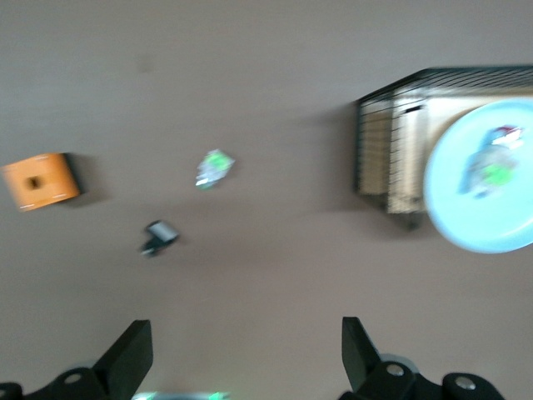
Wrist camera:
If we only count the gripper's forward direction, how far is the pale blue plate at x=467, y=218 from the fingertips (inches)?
10.0 inches
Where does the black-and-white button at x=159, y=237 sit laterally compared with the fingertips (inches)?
Left by 7.1 inches
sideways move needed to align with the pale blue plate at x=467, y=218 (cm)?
Right by 26.7 centimetres
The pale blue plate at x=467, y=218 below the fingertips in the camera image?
No
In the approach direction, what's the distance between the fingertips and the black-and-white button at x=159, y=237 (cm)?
39.6 centimetres
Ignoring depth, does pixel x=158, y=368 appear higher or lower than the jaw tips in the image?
Lower
